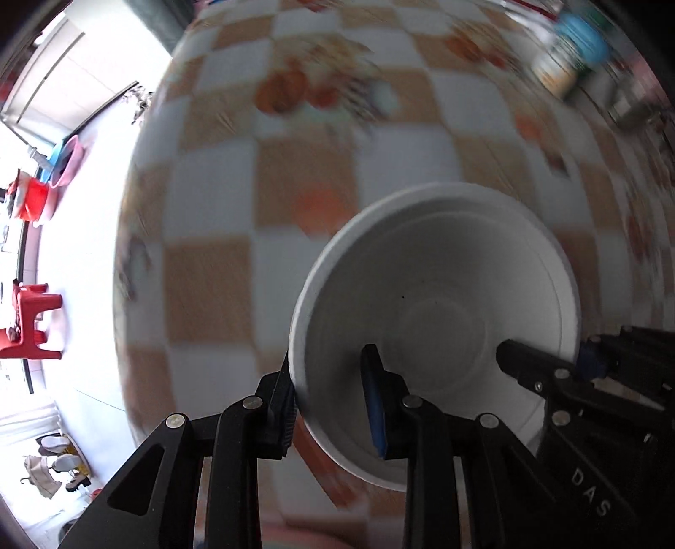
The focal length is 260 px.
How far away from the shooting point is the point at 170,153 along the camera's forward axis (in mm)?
158

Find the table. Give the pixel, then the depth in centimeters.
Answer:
[304, 178], 14.8 centimeters

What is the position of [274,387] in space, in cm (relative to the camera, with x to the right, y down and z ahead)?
(-2.1, 3.6, 8.7)

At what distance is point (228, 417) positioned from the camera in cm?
6.6

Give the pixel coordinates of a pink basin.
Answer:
[70, 158]

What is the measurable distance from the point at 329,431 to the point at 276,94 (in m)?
0.21

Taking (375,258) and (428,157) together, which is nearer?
(375,258)

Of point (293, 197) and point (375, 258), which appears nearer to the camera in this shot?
point (375, 258)

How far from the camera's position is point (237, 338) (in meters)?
0.15

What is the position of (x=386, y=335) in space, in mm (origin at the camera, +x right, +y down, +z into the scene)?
(27, 24, 127)

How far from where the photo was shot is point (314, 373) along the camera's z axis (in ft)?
0.32

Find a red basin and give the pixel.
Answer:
(34,199)

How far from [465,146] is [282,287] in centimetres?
15.0

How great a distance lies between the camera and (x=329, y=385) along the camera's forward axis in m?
0.10

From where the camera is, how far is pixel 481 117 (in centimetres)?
13.8

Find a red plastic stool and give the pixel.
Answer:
[32,321]

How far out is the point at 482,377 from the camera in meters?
0.12

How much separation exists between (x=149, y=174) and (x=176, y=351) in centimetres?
14.3

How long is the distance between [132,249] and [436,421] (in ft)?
0.71

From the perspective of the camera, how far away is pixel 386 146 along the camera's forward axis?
0.14m
